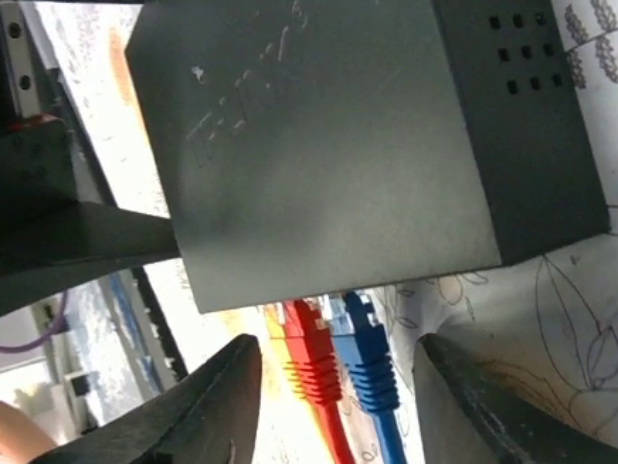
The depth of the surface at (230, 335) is 28.0 centimeters.
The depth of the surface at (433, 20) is 8.8 centimeters.
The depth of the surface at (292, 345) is 18.2 centimeters.
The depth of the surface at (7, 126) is 25.6 centimeters.
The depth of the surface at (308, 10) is 11.6 centimeters.
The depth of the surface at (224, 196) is 17.5 centimeters.
